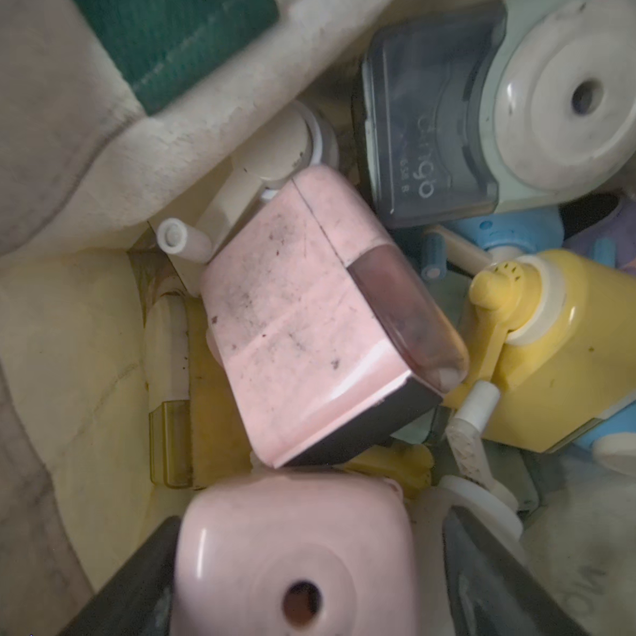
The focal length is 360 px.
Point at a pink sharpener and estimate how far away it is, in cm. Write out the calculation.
Position in the image: (287, 555)
Endpoints: (176, 553), (413, 553)
Apparent size = 413 - 176 = 237 px
True size ≈ 5.3 cm
Depth = focal length × true size / apparent size = 360 × 5.3 / 237 = 8.1 cm
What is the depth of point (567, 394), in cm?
14.5
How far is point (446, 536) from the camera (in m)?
0.089
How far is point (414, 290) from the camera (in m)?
0.107
